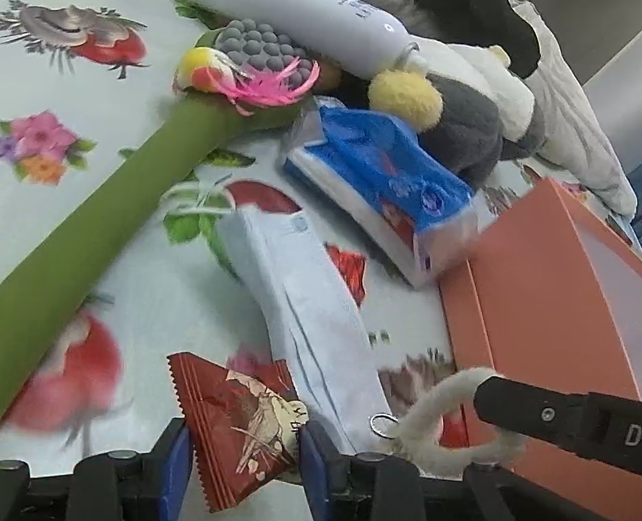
the surface at [188, 168] depth from viewpoint: 11.5 inches
the surface at [423, 375]-the surface at [625, 271] closer to camera: the surface at [423, 375]
depth of the surface at [424, 125]: 14.7 inches
closer to viewer the surface at [257, 506] vs the surface at [258, 407]: the surface at [258, 407]
the surface at [387, 306] camera range: 13.9 inches
d(the surface at [257, 506], the surface at [423, 375]): 6.3 inches
Euclidean distance the surface at [188, 168] to the surface at [258, 407]: 7.1 inches
Distance (the surface at [424, 125], the surface at [387, 306]): 5.4 inches
